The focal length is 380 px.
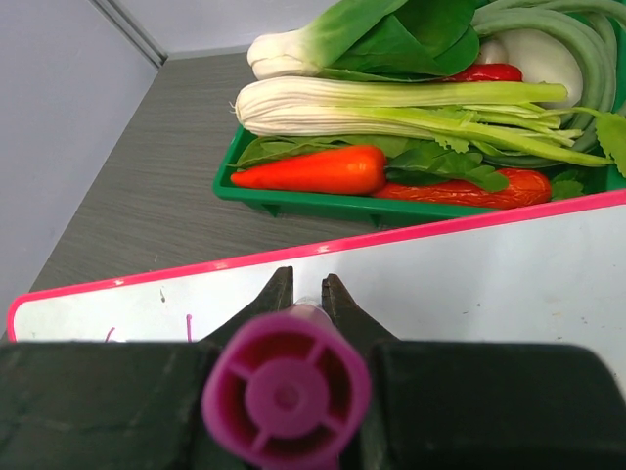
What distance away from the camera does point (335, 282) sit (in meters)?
0.130

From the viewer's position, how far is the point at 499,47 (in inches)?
12.99

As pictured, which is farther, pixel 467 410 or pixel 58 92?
pixel 58 92

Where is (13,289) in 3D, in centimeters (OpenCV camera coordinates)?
(-50.9, 9.2, 64.1)

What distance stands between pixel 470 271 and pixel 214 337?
0.407 ft

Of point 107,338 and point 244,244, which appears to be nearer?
point 107,338

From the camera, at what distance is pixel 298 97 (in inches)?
14.08

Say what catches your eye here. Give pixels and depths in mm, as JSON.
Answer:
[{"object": "carrot", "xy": [308, 169], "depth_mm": 353}, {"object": "marker", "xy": [286, 393], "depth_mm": 44}]

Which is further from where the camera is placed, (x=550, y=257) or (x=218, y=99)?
(x=218, y=99)

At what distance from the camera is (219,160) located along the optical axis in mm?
536

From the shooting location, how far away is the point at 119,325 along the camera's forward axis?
239mm

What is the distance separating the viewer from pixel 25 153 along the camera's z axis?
623 millimetres

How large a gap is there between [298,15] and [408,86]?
325mm

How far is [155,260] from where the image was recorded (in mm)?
506

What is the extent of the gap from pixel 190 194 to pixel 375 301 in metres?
0.412

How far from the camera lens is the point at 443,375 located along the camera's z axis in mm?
32

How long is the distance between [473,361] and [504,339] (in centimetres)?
15.5

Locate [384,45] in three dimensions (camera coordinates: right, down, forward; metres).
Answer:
(0.052, -0.138, 0.279)
